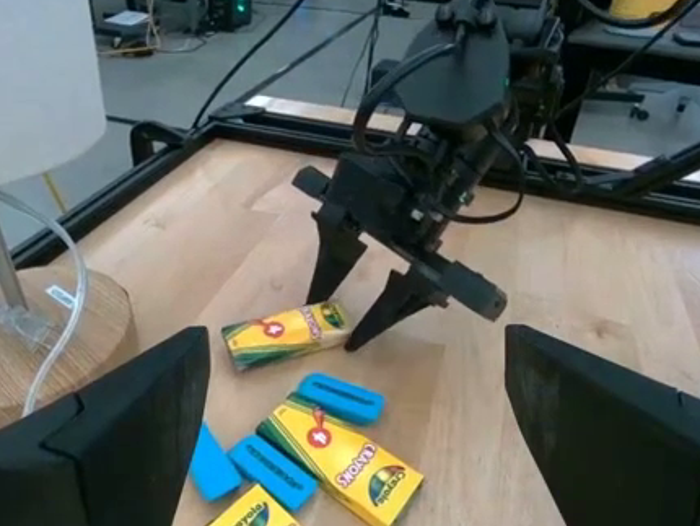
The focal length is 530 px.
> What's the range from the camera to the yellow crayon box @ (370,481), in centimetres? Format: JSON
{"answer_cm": 29.5}
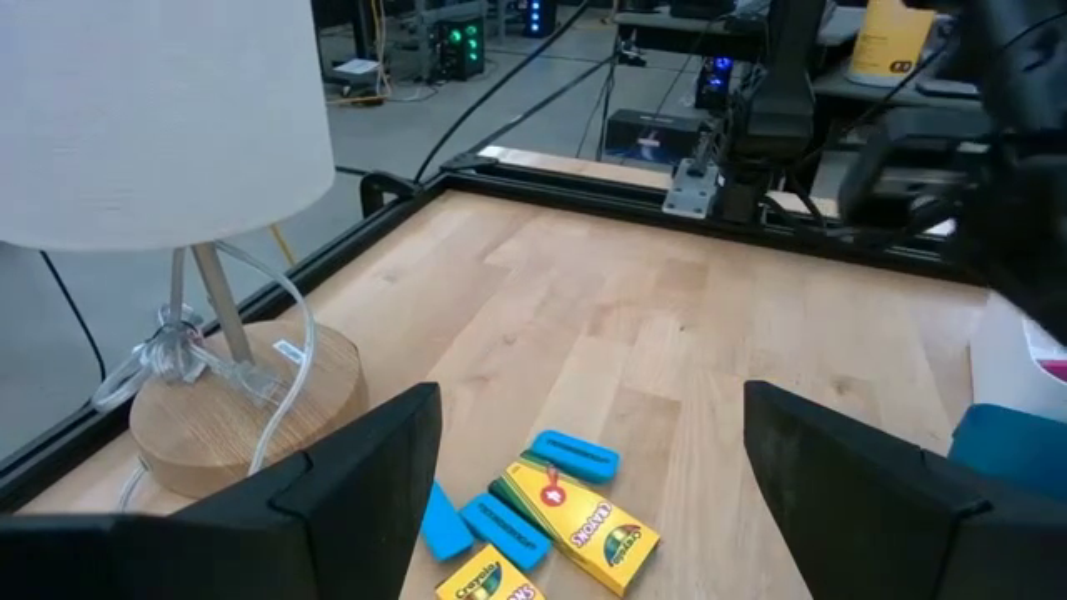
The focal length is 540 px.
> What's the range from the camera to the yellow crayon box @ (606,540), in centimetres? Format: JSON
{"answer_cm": 29.5}
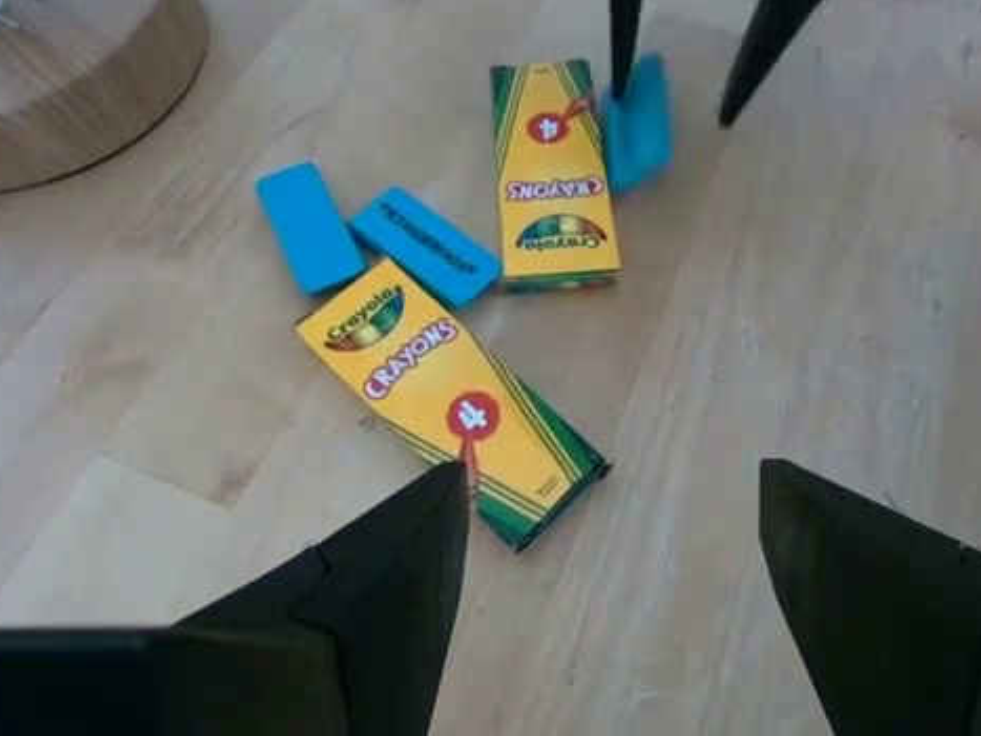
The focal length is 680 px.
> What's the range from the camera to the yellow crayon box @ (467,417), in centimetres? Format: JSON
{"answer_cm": 19.2}
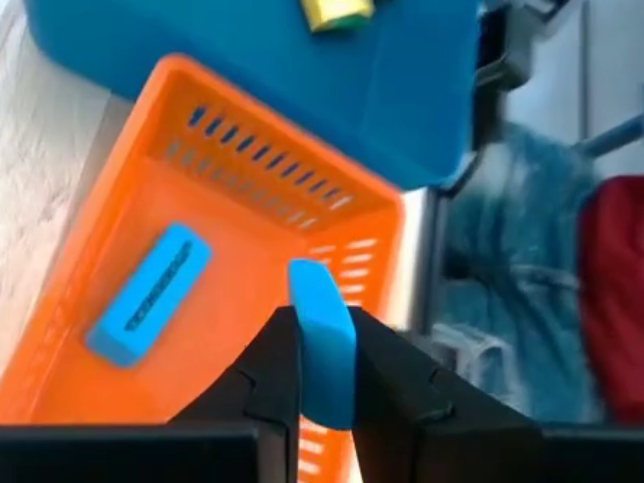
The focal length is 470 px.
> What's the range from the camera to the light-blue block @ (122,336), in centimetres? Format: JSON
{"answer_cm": 17.2}
